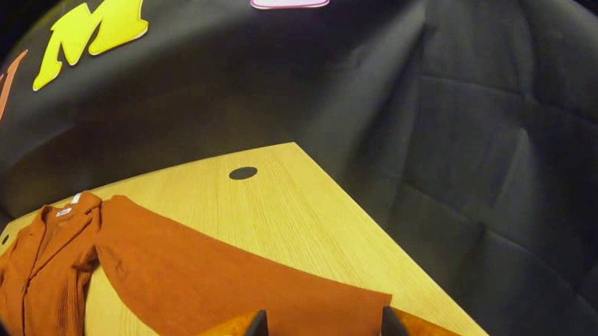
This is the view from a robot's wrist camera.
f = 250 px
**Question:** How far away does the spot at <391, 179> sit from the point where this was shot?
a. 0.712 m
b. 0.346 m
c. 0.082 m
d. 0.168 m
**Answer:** a. 0.712 m

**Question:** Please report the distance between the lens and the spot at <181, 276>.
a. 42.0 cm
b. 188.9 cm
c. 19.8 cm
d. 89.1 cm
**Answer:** c. 19.8 cm

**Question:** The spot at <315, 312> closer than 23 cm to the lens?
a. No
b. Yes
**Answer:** b. Yes

